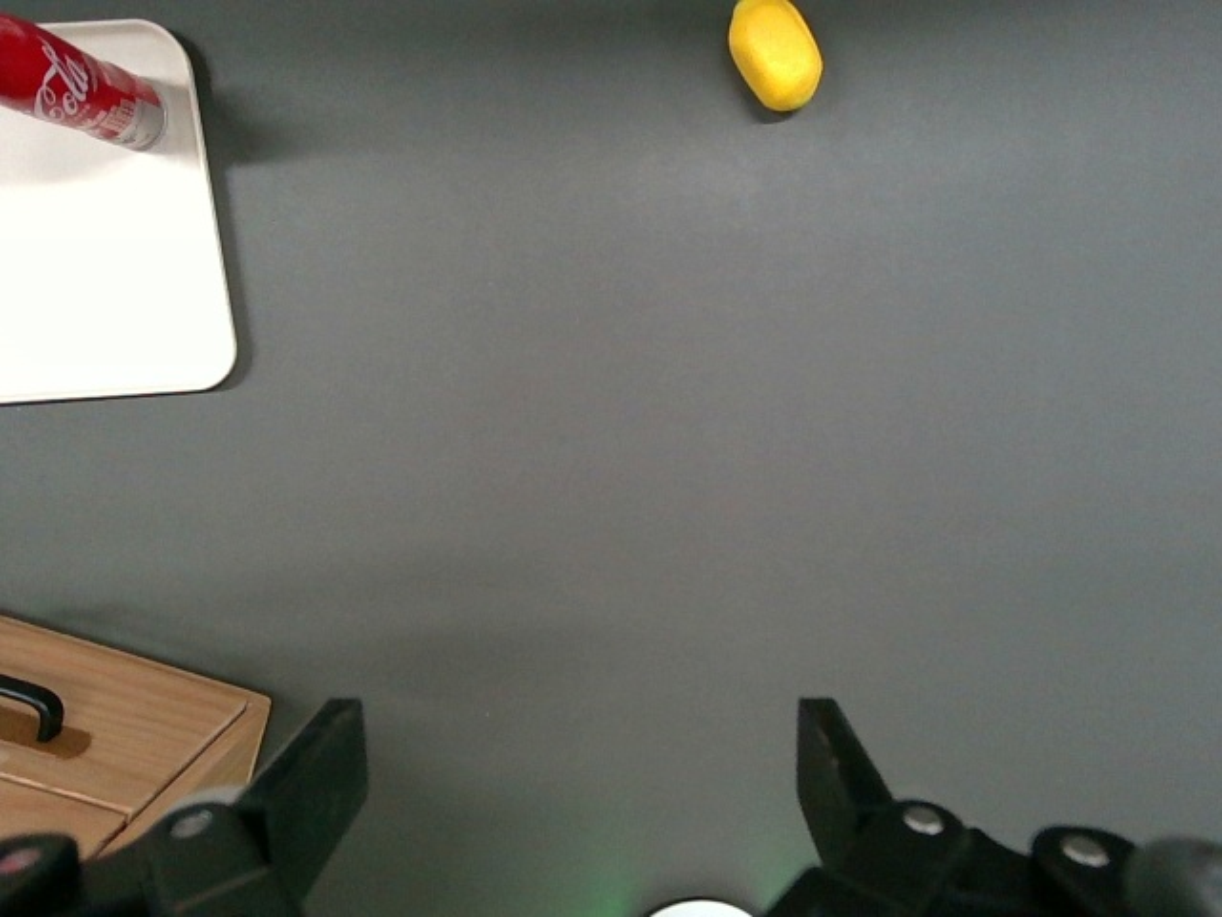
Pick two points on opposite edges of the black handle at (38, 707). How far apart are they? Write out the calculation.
Physical span ~ 4.7 cm
Edges: (14, 678), (58, 731)
Span in pixels = sqrt((58 - 14)**2 + (731 - 678)**2) = 69 px
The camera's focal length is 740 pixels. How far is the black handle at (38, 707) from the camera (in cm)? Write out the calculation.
Depth = focal length * physical span / span in pixels = 740 * 4.7 / 69 = 50.4 cm
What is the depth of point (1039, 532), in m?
0.630
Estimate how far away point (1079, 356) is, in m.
0.602
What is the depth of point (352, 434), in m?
0.602
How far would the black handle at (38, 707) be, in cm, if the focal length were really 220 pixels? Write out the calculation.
Depth = focal length * physical span / span in pixels = 220 * 4.7 / 69 = 15.0 cm
